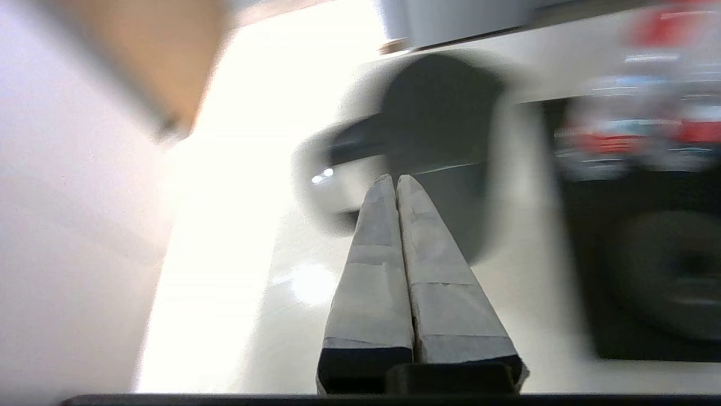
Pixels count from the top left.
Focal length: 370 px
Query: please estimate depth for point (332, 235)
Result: The camera is 527 mm from point (332, 235).
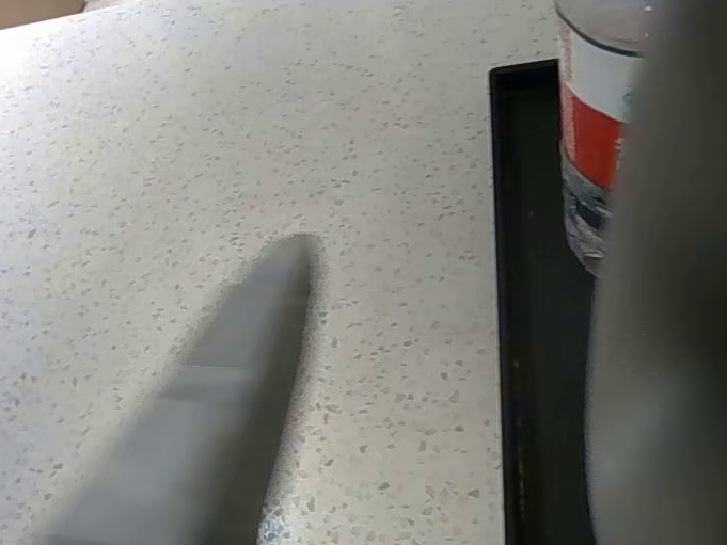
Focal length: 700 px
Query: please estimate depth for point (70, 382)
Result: The camera is 343 mm from point (70, 382).
